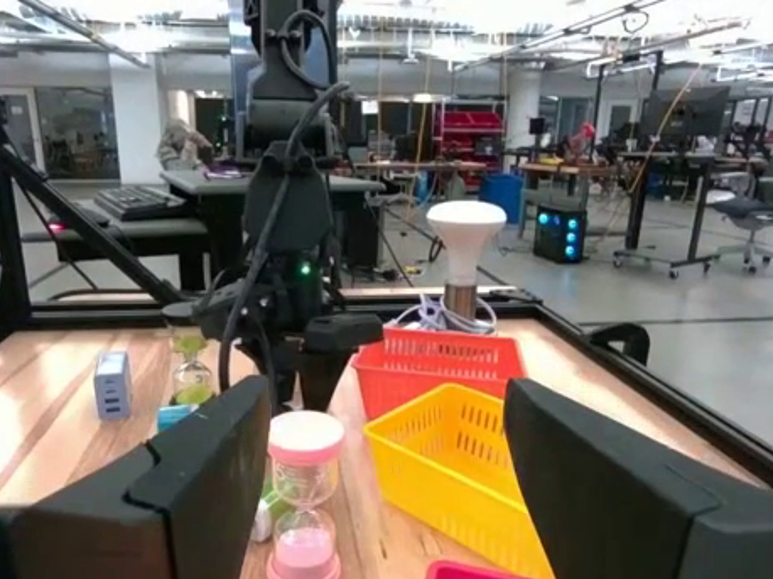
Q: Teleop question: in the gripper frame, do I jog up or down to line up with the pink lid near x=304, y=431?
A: The gripper should go down.
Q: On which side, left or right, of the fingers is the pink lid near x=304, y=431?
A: Going by the photo, left.
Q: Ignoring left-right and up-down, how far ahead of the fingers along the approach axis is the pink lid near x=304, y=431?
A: The pink lid near x=304, y=431: 16.2 centimetres.
